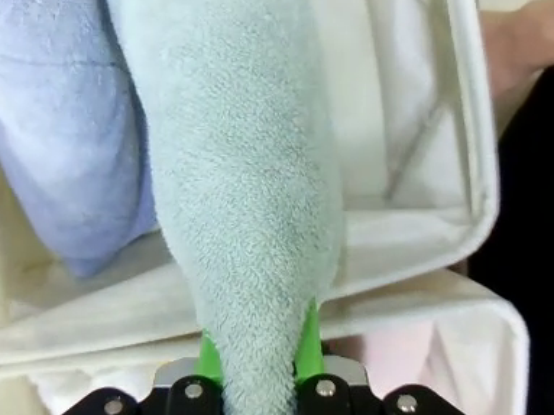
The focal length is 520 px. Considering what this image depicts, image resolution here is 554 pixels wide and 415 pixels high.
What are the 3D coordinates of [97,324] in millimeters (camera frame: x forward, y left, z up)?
(229, 82, -55)

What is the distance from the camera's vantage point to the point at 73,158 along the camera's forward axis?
24.3 centimetres

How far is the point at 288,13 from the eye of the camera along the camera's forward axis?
16.0cm

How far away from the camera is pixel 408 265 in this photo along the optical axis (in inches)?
9.45

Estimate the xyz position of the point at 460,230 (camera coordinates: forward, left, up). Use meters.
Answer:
(0.247, -0.090, -0.012)

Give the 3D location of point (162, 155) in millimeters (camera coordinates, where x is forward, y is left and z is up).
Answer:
(149, 33, 15)

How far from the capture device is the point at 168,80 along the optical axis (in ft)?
0.49

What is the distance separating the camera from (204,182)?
13.9 cm

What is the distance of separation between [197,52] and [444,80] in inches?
6.31

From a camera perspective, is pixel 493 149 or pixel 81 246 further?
pixel 81 246

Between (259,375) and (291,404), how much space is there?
10mm

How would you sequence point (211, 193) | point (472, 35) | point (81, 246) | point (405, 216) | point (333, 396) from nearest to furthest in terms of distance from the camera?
point (333, 396), point (211, 193), point (472, 35), point (405, 216), point (81, 246)

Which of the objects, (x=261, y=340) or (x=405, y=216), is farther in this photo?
(x=405, y=216)

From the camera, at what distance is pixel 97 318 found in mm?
231

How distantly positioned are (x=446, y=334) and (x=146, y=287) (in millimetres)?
182

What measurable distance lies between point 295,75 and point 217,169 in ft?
0.13

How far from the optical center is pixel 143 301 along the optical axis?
0.24 metres

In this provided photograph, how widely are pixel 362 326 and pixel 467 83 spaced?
12.3 centimetres

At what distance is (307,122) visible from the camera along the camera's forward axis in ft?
0.50

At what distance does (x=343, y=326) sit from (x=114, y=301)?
4.19 inches

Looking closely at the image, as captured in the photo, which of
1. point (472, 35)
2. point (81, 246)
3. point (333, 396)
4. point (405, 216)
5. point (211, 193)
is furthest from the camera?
point (81, 246)

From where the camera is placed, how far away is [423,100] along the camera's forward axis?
299 millimetres
